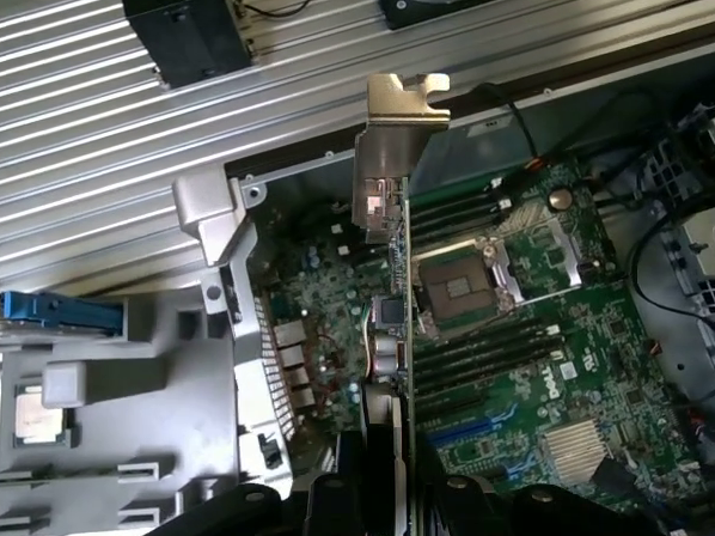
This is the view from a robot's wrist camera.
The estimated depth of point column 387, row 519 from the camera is 4.8 inches.
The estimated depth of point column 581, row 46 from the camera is 18.5 inches.
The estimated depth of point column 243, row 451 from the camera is 16.5 inches.
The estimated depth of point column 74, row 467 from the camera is 16.3 inches.
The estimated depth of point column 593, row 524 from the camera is 3.5 inches.
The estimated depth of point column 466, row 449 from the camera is 15.4 inches.
